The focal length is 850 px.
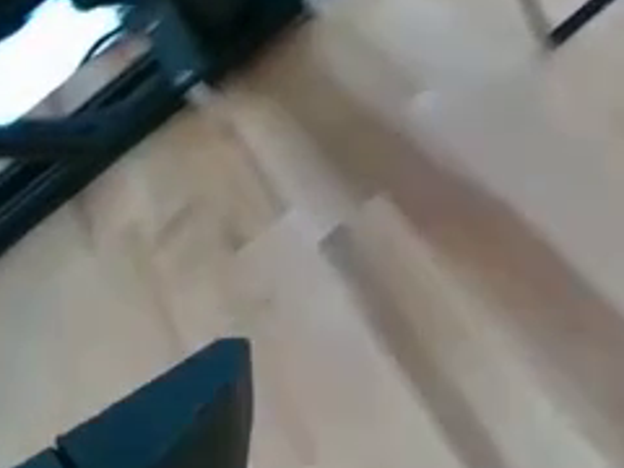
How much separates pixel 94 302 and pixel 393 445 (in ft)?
0.84

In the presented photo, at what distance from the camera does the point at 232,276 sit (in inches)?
18.75

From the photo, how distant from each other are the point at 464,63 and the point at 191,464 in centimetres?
43.0

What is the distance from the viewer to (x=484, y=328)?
359 millimetres

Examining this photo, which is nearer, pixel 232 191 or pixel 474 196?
pixel 474 196

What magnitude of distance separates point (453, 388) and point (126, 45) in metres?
0.48

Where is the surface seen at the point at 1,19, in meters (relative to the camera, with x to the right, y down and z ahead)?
(-0.150, -0.104, 0.421)

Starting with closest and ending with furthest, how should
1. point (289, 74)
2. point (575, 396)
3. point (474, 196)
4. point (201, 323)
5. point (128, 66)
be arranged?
point (575, 396) < point (474, 196) < point (201, 323) < point (289, 74) < point (128, 66)

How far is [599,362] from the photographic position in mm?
320

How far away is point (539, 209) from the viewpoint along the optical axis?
15.08 inches

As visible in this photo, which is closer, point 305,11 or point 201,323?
point 201,323

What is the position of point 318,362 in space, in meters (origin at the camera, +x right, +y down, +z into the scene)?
(0.004, 0.061, 0.402)

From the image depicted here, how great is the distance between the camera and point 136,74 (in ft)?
2.19

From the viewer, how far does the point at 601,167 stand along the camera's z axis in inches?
14.85

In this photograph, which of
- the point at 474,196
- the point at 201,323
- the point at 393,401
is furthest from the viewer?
the point at 201,323

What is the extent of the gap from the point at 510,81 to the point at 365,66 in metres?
0.11

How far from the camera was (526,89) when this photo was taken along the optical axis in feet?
1.44

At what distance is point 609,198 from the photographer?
0.36 meters

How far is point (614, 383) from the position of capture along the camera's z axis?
12.24 inches

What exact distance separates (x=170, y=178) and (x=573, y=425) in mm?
348

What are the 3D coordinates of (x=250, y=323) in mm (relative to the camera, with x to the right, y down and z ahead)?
(-31, 47, 445)

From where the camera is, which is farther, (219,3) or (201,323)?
(219,3)
